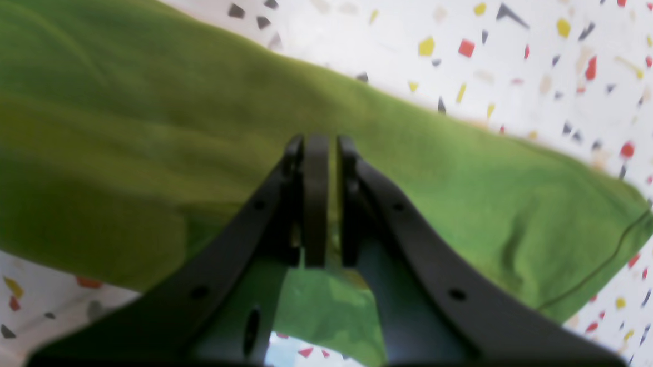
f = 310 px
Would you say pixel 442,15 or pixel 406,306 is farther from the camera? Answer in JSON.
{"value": "pixel 442,15"}
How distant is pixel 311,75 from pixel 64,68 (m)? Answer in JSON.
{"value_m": 0.120}
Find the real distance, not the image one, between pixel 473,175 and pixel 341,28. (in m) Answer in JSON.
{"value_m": 0.118}
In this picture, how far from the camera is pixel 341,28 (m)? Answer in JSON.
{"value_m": 0.170}
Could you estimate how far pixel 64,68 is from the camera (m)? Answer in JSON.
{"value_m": 0.146}
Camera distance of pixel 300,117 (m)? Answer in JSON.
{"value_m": 0.171}
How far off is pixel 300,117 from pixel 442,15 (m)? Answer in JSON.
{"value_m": 0.103}
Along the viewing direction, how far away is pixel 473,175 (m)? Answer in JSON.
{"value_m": 0.189}
